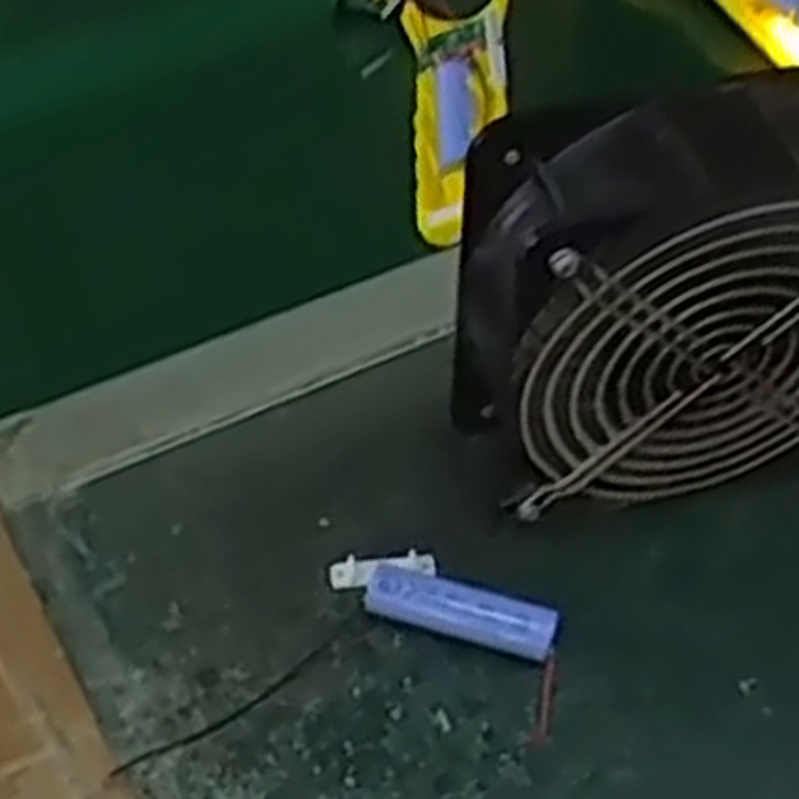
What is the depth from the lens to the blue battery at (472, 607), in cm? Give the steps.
Opposite edges: (364, 585), (556, 641)
Real span across the line of sight ≈ 7.0 cm
Apparent span = √((556 − 364)² + (641 − 585)²) = 200 px
Focal length ≈ 1400 px
Distance = focal length × real span ÷ apparent span = 1400 × 7.0 ÷ 200 = 49.0 cm
